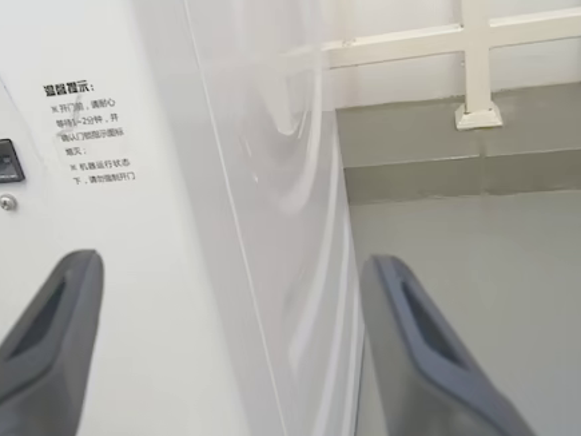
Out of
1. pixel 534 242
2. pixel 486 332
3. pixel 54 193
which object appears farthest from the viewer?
pixel 534 242

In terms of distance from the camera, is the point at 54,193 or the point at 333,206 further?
the point at 333,206

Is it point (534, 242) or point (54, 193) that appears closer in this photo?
point (54, 193)

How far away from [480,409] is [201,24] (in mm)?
246

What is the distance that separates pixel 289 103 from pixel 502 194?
68.9 centimetres

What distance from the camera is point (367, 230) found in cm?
104.4

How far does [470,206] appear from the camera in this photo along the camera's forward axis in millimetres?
1068

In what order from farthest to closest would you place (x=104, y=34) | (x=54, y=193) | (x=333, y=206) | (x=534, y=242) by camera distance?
(x=534, y=242)
(x=333, y=206)
(x=54, y=193)
(x=104, y=34)

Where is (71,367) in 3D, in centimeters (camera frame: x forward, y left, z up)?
(8.4, 2.8, -1.9)

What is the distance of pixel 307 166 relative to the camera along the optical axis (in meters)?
0.526

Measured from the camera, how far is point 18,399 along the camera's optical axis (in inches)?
2.91

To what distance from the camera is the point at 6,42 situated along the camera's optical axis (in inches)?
9.55

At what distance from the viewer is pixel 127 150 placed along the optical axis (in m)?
0.262

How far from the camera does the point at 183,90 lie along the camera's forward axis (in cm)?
27.2

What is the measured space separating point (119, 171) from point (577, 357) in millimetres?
654

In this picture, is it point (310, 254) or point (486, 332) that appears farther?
point (486, 332)

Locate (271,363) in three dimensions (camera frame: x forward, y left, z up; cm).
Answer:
(38.8, 1.1, -8.3)

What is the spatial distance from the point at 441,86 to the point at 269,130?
78.1cm

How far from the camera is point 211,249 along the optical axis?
0.982 ft

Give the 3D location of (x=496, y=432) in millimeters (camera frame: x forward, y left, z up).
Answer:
(76, -22, -23)

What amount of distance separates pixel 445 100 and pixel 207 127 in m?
0.919

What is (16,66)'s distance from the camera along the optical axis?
247 mm
